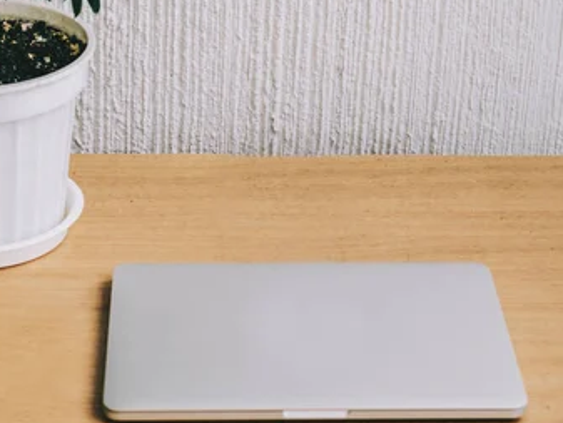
What distance is the surface at (328, 340) from the camera at in feet?
=> 4.6
Please identify which of the surface at (126, 168) and the surface at (491, 346) is nearest the camera.
=> surface at (491, 346)
Determine whether the silver laptop lid is positioned at a distance of less than 6 ft from the camera. Yes or no?
=> Yes
